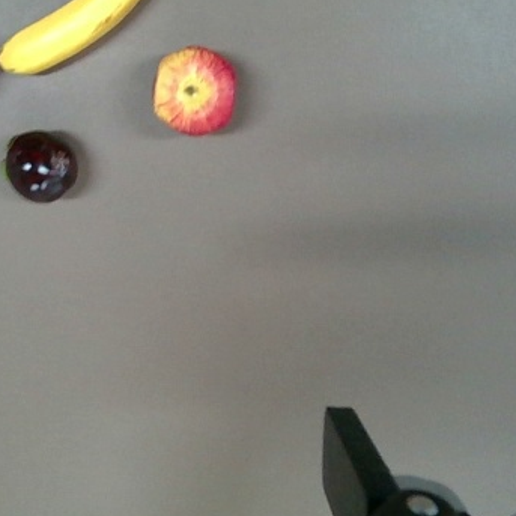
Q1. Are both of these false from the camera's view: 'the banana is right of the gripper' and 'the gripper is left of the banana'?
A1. yes

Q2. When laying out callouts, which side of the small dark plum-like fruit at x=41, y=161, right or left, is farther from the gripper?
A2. left

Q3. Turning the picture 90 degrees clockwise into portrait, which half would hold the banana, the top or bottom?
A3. top

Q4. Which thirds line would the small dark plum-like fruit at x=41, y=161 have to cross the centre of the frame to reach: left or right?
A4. right

